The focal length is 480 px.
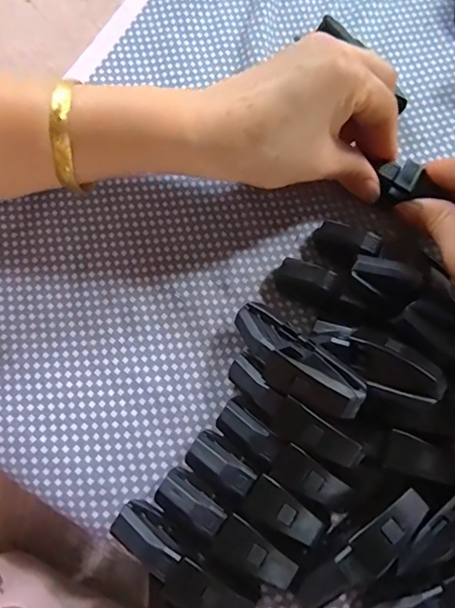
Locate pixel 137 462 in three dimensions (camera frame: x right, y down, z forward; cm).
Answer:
(-4.4, 7.8, 24.0)

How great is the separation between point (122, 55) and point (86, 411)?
0.712ft

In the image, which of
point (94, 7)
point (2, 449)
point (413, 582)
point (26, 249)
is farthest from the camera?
point (94, 7)

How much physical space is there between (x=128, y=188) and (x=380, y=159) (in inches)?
5.59

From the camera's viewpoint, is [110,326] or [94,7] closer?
[110,326]

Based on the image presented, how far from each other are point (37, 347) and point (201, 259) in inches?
3.84

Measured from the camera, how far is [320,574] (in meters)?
0.22

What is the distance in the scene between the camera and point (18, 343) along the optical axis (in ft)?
0.83

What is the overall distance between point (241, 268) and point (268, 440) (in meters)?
0.09

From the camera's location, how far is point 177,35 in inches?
11.87

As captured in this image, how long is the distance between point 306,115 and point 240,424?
0.14m

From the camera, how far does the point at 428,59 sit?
302 millimetres

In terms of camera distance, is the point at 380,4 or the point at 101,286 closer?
the point at 101,286

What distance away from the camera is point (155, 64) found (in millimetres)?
297

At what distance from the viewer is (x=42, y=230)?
26.7cm

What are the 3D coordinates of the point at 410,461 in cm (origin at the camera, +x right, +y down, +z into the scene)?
(8.2, 7.1, 21.9)

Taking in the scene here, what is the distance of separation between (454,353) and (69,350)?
0.622 feet

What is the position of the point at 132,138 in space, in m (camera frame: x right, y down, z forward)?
(-0.043, -0.074, 0.213)

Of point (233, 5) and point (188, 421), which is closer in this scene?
point (188, 421)

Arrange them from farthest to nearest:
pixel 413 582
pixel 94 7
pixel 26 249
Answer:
pixel 94 7 > pixel 26 249 > pixel 413 582

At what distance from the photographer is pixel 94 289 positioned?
26.0 centimetres

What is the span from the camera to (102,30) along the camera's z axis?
0.30 meters

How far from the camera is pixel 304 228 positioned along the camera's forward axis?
27.2 centimetres
